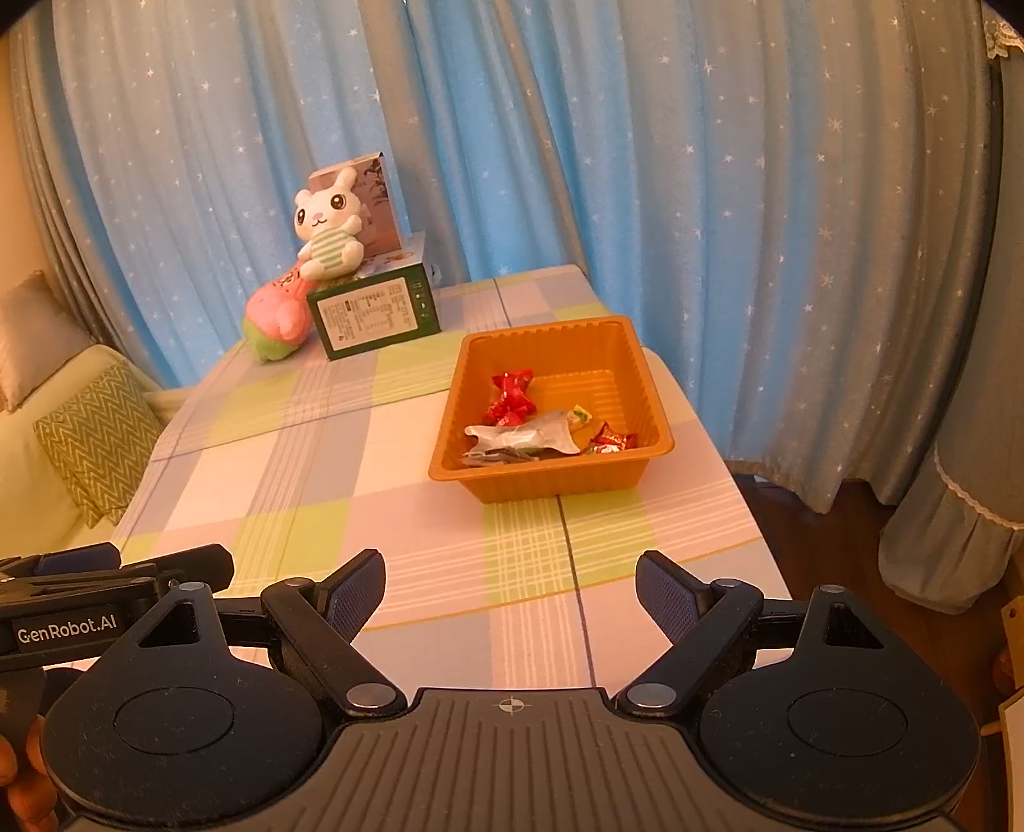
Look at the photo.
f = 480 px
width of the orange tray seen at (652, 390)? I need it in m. Looks like 0.217 m.
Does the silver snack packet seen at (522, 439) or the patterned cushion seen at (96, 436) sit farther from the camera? I'd go with the patterned cushion.
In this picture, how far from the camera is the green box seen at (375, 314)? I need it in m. Somewhere near 0.750 m.
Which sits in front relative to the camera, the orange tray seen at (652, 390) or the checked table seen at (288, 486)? It looks like the orange tray is nearer.
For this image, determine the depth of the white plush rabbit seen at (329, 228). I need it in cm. Roughly 69.3 cm from the viewpoint.
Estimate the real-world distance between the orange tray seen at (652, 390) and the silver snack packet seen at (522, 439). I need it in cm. It comes to 13.9 cm.
